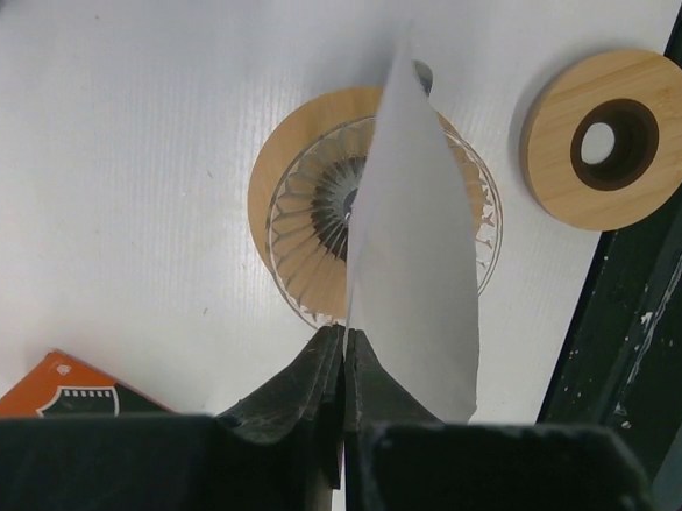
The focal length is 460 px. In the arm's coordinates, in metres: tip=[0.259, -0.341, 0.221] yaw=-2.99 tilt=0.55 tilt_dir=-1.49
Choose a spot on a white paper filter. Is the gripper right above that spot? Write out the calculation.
White paper filter: pixel (413, 296)
Spot straight below the gripper: (346, 251)
Error right in the image ≈ 0.020 m
Error up in the image ≈ 0.017 m (measured in the arm's xy plane; from this camera angle, the point appears below the landing spot)
Image right, in the arm's axes = (cos(yaw), sin(yaw)) = (cos(-2.99), sin(-2.99)) = (-0.989, -0.151)
Image up, in the arm's axes = (-sin(yaw), cos(yaw)) = (0.151, -0.989)
Move = error right · image right + error up · image up = 0.020 · (-0.989, -0.151) + 0.017 · (0.151, -0.989) = (-0.017, -0.020) m
Target = tip + move = (0.259, -0.341) + (-0.017, -0.020) = (0.242, -0.361) m
Length of the move = √((-0.017)² + (-0.020)²) = 0.026 m
Lined up (within 0.02 m)? 0.026 ≥ 0.02, so no
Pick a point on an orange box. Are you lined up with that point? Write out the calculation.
Orange box: pixel (64, 387)
Spot straight below the gripper: (346, 251)
Error right in the image ≈ -0.215 m
Error up in the image ≈ -0.123 m
Image right, in the arm's axes = (cos(yaw), sin(yaw)) = (cos(-2.99), sin(-2.99)) = (-0.989, -0.151)
Image up, in the arm's axes = (-sin(yaw), cos(yaw)) = (0.151, -0.989)
Move = error right · image right + error up · image up = -0.215 · (-0.989, -0.151) + (-0.123) · (0.151, -0.989) = (0.194, 0.154) m
Target = tip + move = (0.259, -0.341) + (0.194, 0.154) = (0.453, -0.187) m
Length of the move = √(0.194² + 0.154²) = 0.248 m
Lined up (within 0.02 m)? 0.248 ≥ 0.02, so no
